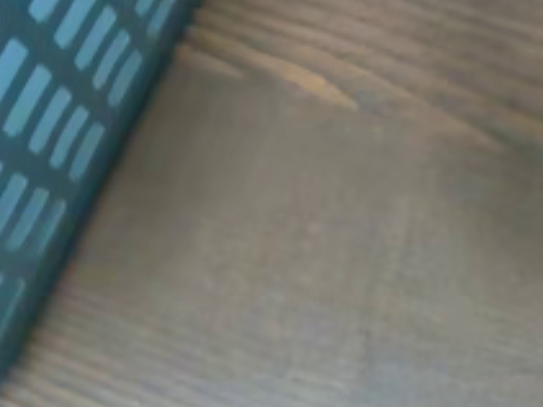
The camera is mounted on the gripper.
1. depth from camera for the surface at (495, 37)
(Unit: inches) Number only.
16.4
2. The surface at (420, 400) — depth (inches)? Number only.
15.0
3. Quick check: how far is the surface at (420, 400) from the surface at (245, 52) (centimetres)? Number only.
19.5
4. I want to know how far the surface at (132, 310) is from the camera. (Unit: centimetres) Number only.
42.0
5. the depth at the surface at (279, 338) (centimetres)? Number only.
40.2
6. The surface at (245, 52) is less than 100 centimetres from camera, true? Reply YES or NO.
YES
